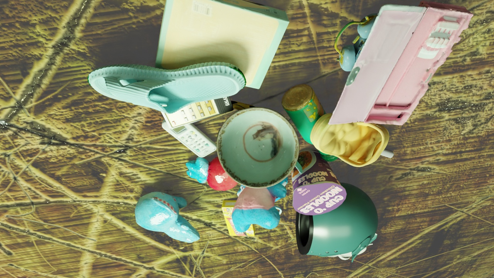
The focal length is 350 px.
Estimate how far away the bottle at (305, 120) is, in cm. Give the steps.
Opposite edges: (292, 87), (332, 161)
Actual span ≈ 17.9 cm
Span in the image = √((332 − 292)² + (161 − 87)²) = 84 px
Distance from the camera = focal length × actual span ÷ span in the image = 350 × 17.9 ÷ 84 = 74.6 cm
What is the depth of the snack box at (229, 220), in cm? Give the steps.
Opposite edges: (232, 200), (243, 236)
Actual span ≈ 10.6 cm
Span in the image = √((243 − 232)² + (236 − 200)²) = 38 px
Distance from the camera = focal length × actual span ÷ span in the image = 350 × 10.6 ÷ 38 = 97.6 cm
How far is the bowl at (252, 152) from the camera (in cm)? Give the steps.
Opposite edges: (216, 147), (299, 147)
Actual span ≈ 16.6 cm
Span in the image = 299 − 216 = 83 px
Distance from the camera = focal length × actual span ÷ span in the image = 350 × 16.6 ÷ 83 = 70.0 cm
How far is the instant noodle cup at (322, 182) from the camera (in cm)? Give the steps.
Opposite edges: (311, 149), (311, 215)
Actual span ≈ 15.4 cm
Span in the image = 215 − 149 = 66 px
Distance from the camera = focal length × actual span ÷ span in the image = 350 × 15.4 ÷ 66 = 81.7 cm
